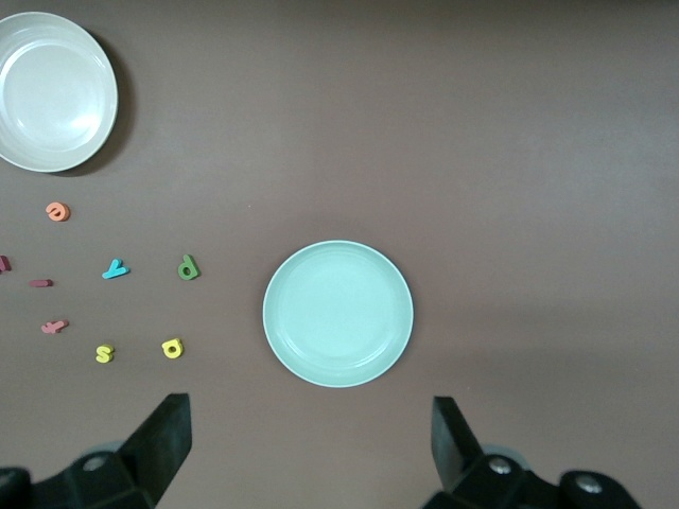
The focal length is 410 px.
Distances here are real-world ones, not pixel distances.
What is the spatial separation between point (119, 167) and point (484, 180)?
49.3cm

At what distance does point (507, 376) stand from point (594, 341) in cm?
12.7

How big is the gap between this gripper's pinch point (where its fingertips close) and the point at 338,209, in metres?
0.407

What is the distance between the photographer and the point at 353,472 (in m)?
0.589

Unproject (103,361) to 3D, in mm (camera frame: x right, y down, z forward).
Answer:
(-339, 149, 579)

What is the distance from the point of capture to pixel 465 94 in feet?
1.743

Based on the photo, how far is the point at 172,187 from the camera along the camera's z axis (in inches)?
21.97

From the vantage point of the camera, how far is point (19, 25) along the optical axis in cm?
52.6

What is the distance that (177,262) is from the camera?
0.568m

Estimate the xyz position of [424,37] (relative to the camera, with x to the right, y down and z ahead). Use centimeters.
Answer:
(10.7, -28.3, 52.7)

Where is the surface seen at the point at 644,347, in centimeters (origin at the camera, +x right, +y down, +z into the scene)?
(41.2, 12.4, 55.4)

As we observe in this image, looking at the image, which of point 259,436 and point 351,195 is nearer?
point 351,195

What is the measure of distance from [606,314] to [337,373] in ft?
1.225

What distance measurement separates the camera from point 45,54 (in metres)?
0.540

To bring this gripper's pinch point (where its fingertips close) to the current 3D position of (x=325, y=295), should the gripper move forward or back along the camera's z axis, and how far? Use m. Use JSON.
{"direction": "forward", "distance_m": 0.396}

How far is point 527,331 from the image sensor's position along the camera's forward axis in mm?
558

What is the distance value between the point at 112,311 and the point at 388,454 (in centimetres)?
44.3

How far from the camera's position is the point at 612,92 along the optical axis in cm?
52.4

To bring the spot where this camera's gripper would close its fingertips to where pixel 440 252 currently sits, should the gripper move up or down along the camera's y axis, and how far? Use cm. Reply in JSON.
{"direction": "up", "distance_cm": 6.4}

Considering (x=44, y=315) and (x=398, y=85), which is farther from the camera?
(x=44, y=315)

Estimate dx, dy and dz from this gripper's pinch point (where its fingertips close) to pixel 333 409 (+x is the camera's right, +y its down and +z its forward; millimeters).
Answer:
(-1, 158, 417)

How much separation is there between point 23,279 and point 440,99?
24.82 inches

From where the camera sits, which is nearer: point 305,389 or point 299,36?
point 299,36

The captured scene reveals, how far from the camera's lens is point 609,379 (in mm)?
560

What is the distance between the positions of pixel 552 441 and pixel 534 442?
25 millimetres
